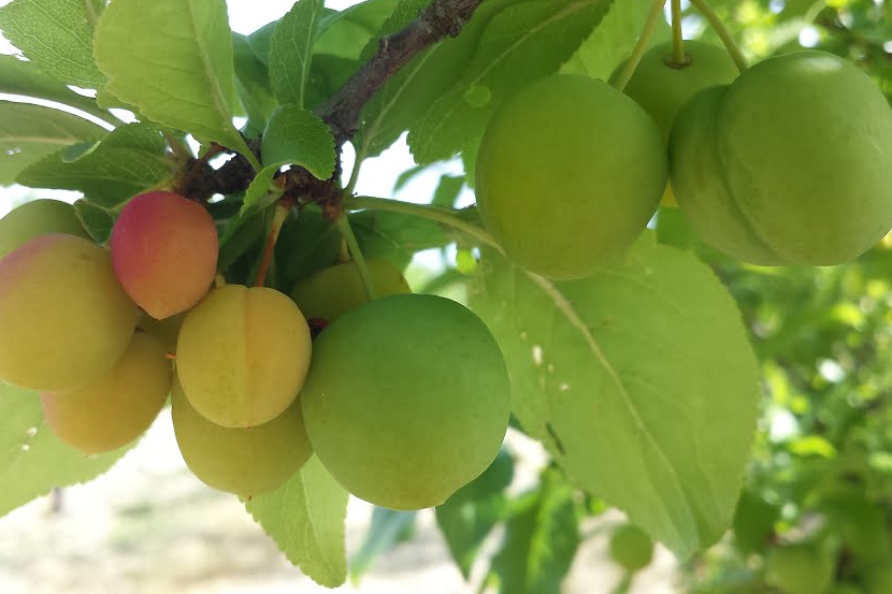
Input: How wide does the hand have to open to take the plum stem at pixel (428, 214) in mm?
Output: The plum stem at pixel (428, 214): about 2 millimeters.
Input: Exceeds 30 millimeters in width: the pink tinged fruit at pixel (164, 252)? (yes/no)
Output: No
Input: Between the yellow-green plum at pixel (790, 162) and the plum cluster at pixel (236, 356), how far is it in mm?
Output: Roughly 72 millimeters in a straight line.
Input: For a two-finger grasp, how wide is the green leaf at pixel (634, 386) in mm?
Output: Around 37 millimeters across.
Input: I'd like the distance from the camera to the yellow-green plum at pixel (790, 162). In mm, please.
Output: Approximately 141 millimeters.
